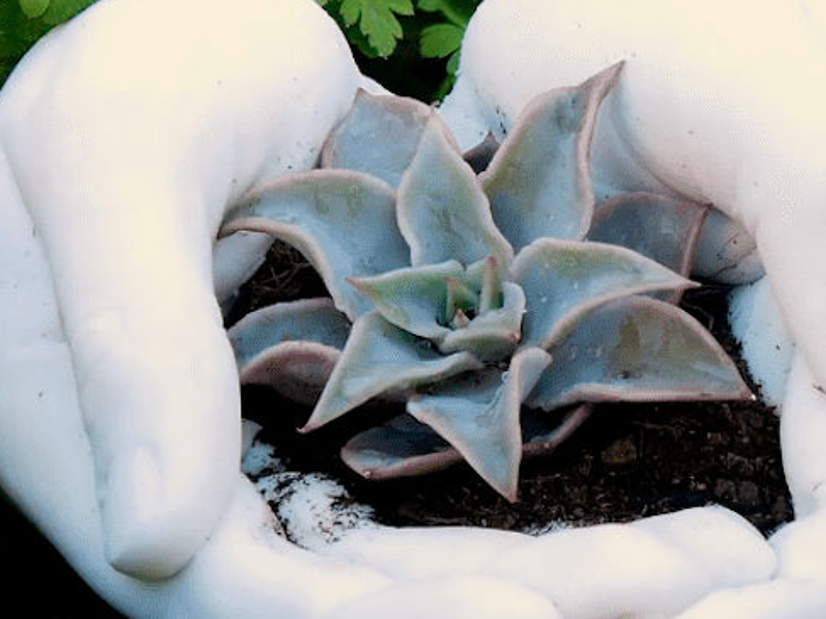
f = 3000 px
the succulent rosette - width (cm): 6.1
